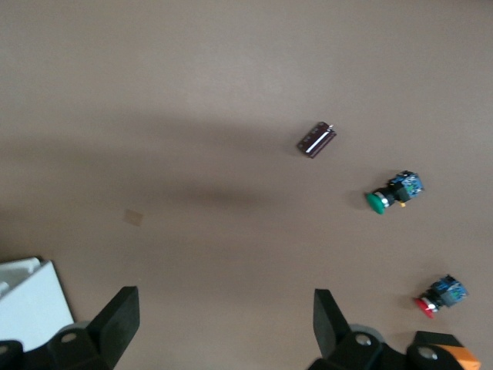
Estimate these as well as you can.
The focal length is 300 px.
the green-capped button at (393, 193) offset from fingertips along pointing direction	304mm
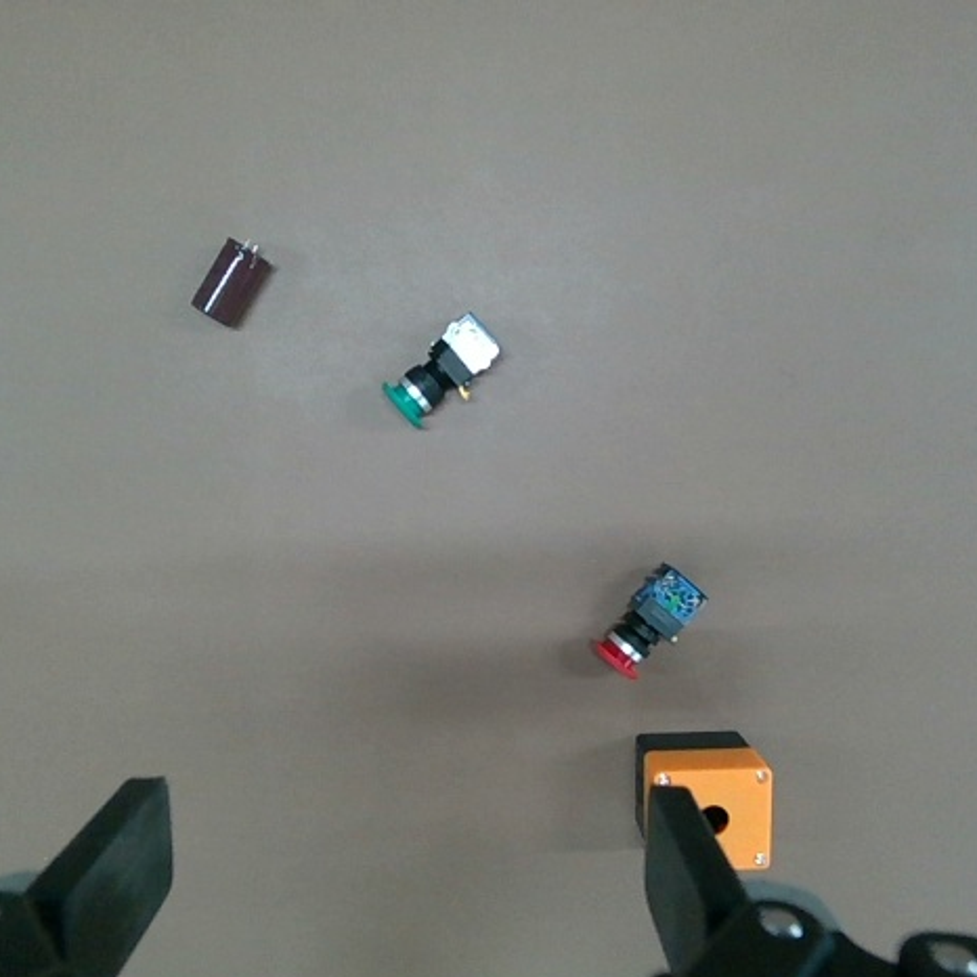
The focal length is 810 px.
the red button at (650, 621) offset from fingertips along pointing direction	381mm
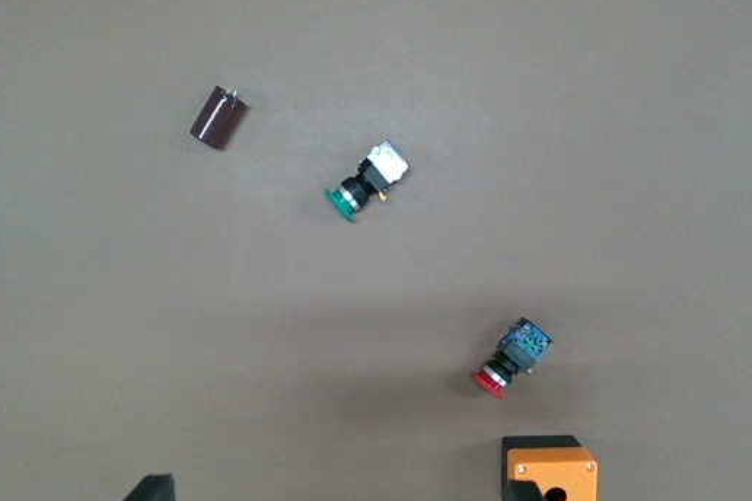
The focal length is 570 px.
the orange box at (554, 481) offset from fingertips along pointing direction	344mm
